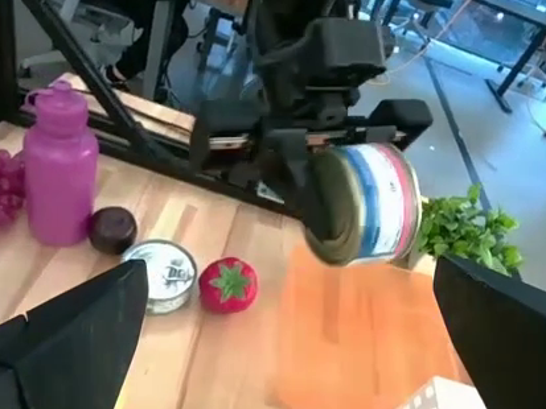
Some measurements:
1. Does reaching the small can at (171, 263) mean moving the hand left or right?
Left.
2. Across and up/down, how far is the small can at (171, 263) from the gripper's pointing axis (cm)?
11.4 cm to the left / 17.7 cm down.
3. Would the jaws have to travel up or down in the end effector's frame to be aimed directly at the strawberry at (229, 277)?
Down.
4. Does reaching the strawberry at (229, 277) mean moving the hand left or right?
Left.
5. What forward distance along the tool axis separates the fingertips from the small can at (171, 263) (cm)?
34.3 cm.
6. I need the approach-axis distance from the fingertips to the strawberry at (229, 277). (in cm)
31.8 cm.
